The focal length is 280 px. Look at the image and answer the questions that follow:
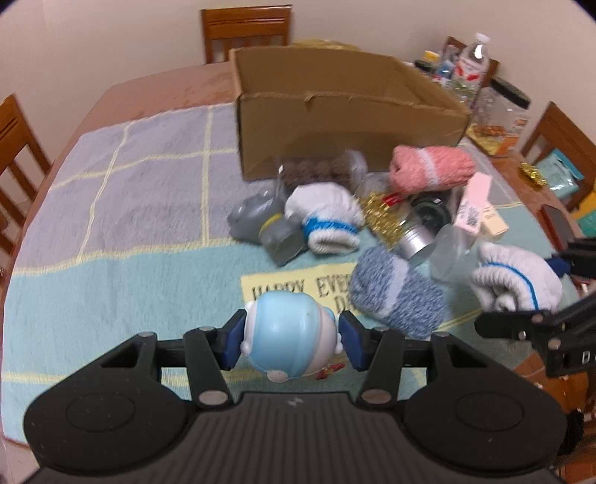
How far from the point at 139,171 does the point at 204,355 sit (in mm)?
322

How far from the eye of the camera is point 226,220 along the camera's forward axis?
0.275m

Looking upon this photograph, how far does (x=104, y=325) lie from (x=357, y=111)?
314 mm

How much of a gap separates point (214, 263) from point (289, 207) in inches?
3.33

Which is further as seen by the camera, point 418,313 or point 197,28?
point 197,28

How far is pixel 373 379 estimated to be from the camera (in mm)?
69

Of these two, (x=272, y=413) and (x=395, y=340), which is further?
(x=395, y=340)

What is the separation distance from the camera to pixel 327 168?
280mm

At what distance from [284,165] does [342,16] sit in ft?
4.078

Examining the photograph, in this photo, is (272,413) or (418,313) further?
(418,313)

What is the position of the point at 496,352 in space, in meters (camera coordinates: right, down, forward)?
(0.196, 0.099, 0.204)

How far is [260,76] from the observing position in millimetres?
390

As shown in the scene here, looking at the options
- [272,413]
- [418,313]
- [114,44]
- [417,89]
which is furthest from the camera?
[114,44]

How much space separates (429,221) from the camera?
0.267 meters

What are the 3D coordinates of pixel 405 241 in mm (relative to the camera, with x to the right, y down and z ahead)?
(98, -8, 232)

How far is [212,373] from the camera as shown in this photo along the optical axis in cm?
7.1

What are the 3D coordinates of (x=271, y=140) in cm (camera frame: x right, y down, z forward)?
(-2.4, -11.2, 26.7)

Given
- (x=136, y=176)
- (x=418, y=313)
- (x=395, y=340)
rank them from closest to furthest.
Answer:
(x=395, y=340) → (x=418, y=313) → (x=136, y=176)

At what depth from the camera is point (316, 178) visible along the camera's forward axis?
274 millimetres

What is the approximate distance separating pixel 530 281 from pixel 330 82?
0.438 m

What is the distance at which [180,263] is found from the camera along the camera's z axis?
0.241 meters

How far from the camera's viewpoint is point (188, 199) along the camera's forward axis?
28.9 cm

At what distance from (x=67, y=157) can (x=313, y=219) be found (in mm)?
445
